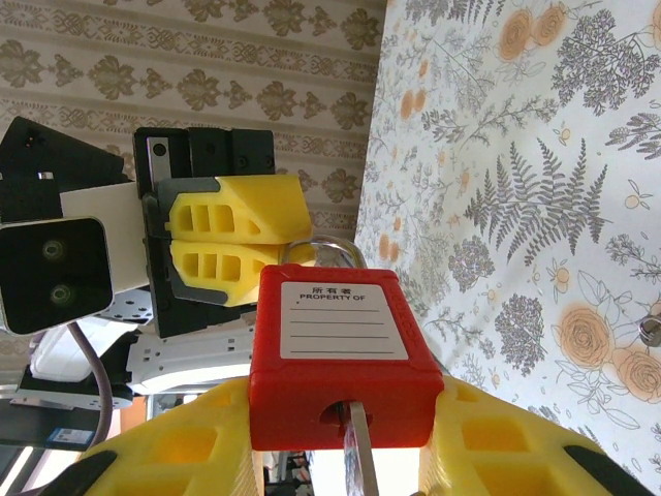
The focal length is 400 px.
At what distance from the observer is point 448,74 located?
0.45 metres

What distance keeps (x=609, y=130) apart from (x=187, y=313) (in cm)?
27.2

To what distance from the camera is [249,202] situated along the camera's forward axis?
144mm

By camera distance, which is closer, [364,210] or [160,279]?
[160,279]

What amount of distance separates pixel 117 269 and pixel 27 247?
0.132 ft

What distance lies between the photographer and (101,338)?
1.205 feet

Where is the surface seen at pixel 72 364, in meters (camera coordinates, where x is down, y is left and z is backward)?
(0.120, 0.269, -0.412)

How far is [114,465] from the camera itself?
6.2cm

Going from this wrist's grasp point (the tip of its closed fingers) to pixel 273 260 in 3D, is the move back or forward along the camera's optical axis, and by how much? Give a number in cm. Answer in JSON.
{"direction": "forward", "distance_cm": 4.8}

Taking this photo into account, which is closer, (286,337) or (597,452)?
(597,452)

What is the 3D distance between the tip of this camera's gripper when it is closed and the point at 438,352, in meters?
0.37

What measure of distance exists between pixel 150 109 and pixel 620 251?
2.287 feet

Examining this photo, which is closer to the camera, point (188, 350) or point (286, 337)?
point (286, 337)

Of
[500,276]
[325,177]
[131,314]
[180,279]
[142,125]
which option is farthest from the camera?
[325,177]

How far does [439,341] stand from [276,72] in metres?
0.54

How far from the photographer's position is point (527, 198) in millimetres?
319

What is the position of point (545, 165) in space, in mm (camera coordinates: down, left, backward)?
(-62, -160, -301)

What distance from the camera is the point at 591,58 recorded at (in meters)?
0.27

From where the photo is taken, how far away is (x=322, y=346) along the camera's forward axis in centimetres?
8.4

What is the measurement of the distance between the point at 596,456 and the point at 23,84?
0.83 meters

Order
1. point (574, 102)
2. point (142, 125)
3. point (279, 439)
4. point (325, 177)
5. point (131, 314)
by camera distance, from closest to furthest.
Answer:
point (279, 439) < point (574, 102) < point (131, 314) < point (142, 125) < point (325, 177)

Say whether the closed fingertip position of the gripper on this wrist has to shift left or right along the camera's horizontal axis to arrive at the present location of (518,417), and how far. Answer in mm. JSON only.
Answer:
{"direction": "right", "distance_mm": 32}

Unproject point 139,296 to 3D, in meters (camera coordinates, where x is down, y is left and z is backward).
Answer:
(0.035, 0.140, -0.290)

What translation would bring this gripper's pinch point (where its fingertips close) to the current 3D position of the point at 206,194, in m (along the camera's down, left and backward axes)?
(-0.056, 0.051, -0.063)

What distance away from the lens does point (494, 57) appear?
368mm

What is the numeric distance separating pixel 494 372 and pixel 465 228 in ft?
0.45

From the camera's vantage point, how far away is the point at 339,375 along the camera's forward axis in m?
0.08
